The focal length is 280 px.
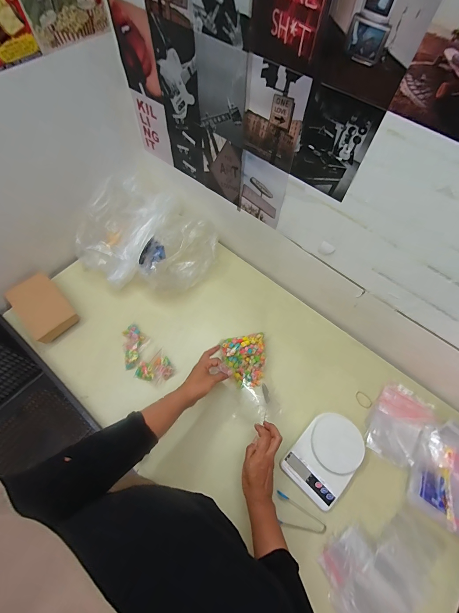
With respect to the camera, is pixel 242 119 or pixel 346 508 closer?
pixel 242 119

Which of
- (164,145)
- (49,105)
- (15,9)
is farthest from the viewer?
(164,145)

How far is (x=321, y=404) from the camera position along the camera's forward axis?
696mm

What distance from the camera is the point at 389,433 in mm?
650

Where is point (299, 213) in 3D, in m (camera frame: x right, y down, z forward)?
(0.159, -0.209, 0.621)

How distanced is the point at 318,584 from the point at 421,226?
685 millimetres

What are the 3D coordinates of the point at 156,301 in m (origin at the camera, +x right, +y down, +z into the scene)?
(-0.202, -0.014, 0.757)

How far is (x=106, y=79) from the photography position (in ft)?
2.14

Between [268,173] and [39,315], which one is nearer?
[268,173]

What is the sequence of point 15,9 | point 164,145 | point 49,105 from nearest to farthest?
point 15,9, point 49,105, point 164,145

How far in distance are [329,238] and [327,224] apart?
0.116 feet

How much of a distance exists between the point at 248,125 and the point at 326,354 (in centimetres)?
58.2

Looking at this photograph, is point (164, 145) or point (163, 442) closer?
point (163, 442)

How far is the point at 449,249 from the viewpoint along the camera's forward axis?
43.9 centimetres

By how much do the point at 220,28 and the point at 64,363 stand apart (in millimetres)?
776

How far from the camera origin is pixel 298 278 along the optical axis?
0.81 meters

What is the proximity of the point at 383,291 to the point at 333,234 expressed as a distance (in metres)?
0.17

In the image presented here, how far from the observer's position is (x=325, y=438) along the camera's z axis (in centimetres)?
63.3

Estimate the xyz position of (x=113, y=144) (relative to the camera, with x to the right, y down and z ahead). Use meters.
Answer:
(-0.327, -0.456, 0.773)

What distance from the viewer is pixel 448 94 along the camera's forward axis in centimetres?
32.0

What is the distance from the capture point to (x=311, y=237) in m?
0.64

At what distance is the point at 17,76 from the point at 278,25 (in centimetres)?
51.1

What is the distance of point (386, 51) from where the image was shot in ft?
1.08
